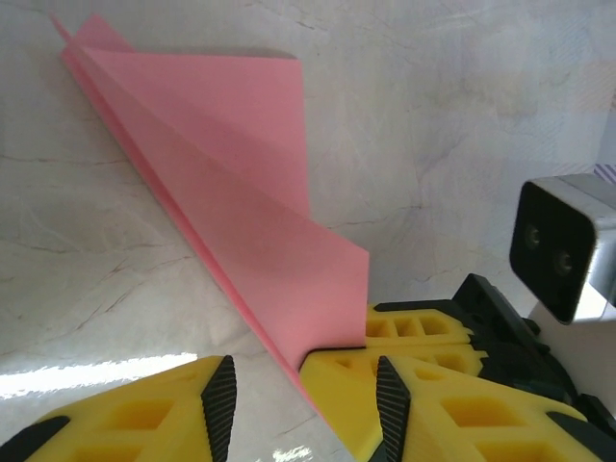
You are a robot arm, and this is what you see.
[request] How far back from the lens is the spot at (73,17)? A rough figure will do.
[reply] around 9 cm
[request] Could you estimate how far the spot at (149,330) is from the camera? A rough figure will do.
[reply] around 12 cm
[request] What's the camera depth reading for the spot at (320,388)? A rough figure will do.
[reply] around 14 cm
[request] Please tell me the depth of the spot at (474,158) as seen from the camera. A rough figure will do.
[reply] around 27 cm
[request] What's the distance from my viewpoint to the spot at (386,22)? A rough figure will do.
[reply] around 17 cm
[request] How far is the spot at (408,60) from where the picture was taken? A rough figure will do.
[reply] around 19 cm
